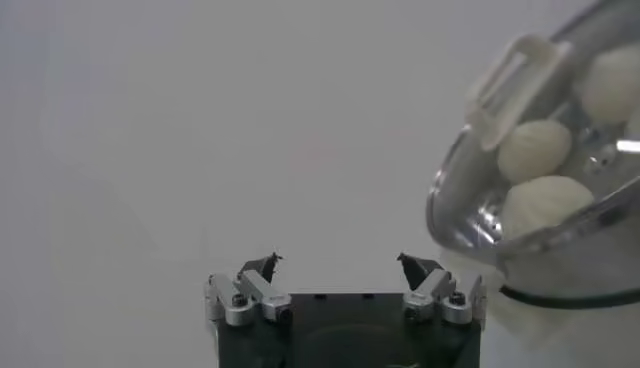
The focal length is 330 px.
Q: please estimate depth for the spot at pixel <192, 112>
In millimetres, please. Answer in JSON.
A: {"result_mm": 542}
Q: The steamer at <560, 250> vs the spot at pixel <116, 58>: is the first one nearer the camera? Answer in JSON.
A: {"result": true}
Q: Where along the depth axis is the spot at pixel <166, 119>, counting from the camera? In millimetres, please. Answer in JSON.
A: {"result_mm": 535}
Q: Guess how far the spot at pixel <142, 17> is from the lens. In millimetres, please. Answer in JSON.
A: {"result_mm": 526}
Q: How far would I have to move to get from the steamer at <560, 250> to the spot at pixel <166, 119> in a straight line? In millimetres, please. Answer in JSON.
A: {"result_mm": 542}
Q: Calculate the distance from the spot at pixel <301, 76> to the spot at pixel <116, 58>. In millimetres, please. Answer in JSON.
A: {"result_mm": 297}
